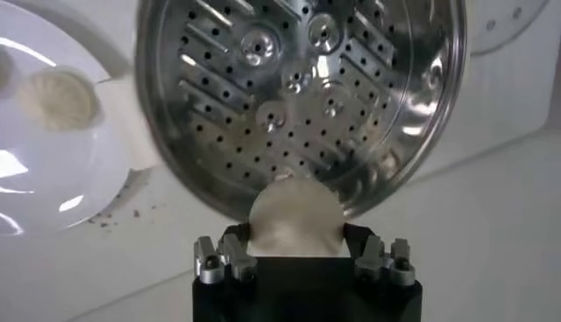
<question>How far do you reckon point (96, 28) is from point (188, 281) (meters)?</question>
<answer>0.442 metres.</answer>
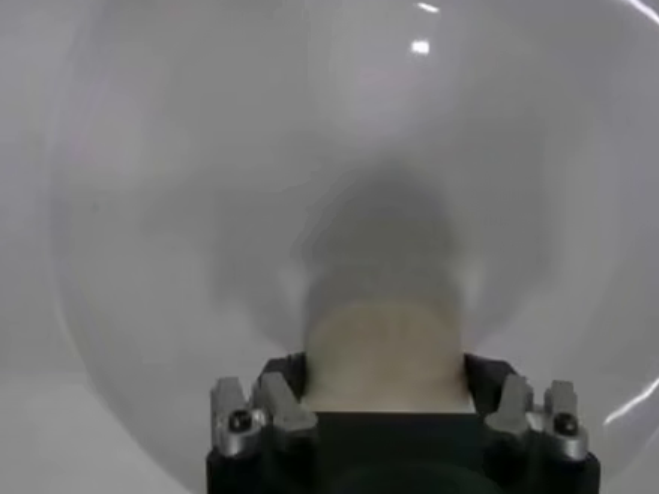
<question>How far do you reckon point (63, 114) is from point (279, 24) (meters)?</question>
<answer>0.105 metres.</answer>
